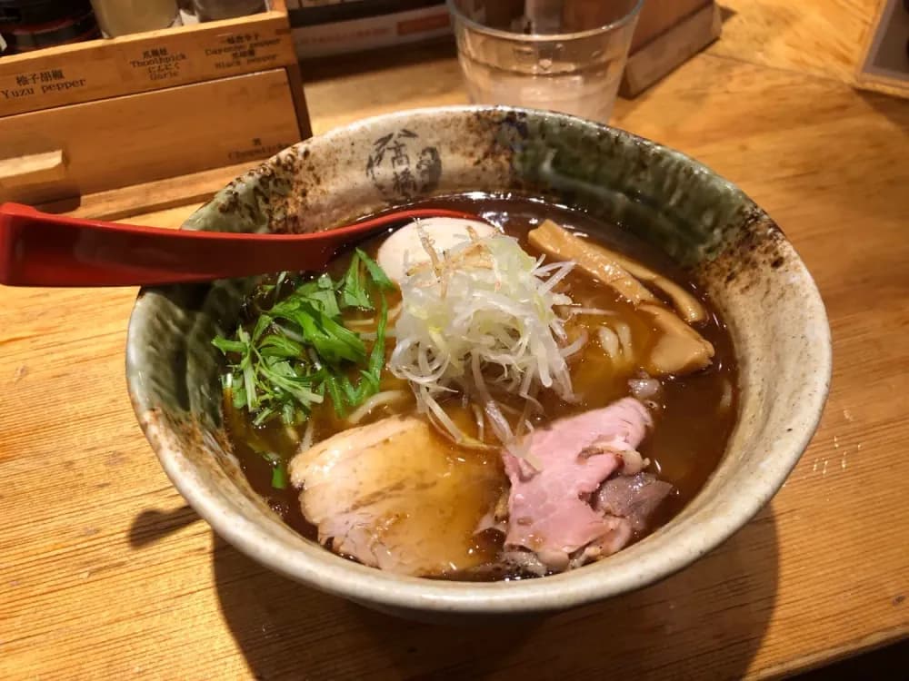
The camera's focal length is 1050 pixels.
Prompt: What is the depth value of the shredded white scallion?
(1) 6.8 cm
(2) 32.3 cm
(3) 14.9 cm
(4) 70.4 cm
Response: (2) 32.3 cm

Prompt: What is the depth value of the mizuna greens?
(1) 33.4 cm
(2) 267.2 cm
(3) 133.6 cm
(4) 66.8 cm
Response: (1) 33.4 cm

Prompt: What is the depth value of the chashu pork slice at 398,496?
(1) 29.8 cm
(2) 61.3 cm
Response: (1) 29.8 cm

Prompt: What is the depth value of the soft-boiled egg?
(1) 62.5 cm
(2) 20.7 cm
(3) 36.0 cm
Response: (3) 36.0 cm

